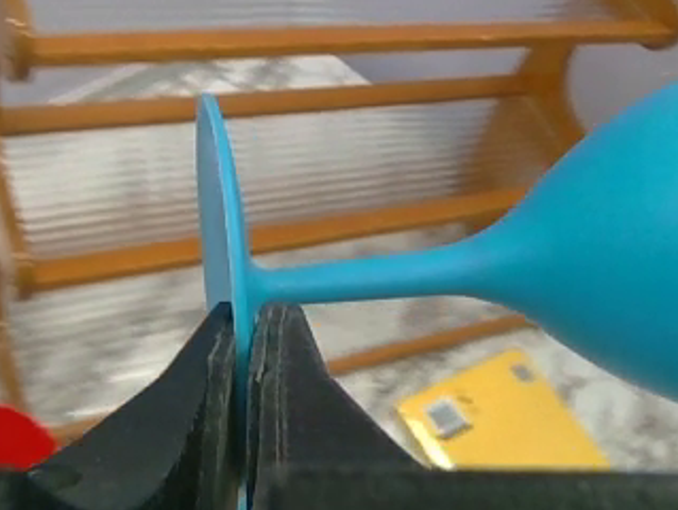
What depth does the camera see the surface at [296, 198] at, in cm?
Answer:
79.9
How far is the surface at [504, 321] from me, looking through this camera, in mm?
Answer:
778
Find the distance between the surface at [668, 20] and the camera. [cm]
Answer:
62.9
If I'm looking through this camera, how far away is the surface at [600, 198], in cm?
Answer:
15.6
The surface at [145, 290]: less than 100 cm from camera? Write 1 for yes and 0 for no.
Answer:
1
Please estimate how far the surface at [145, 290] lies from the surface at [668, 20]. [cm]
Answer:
45.9
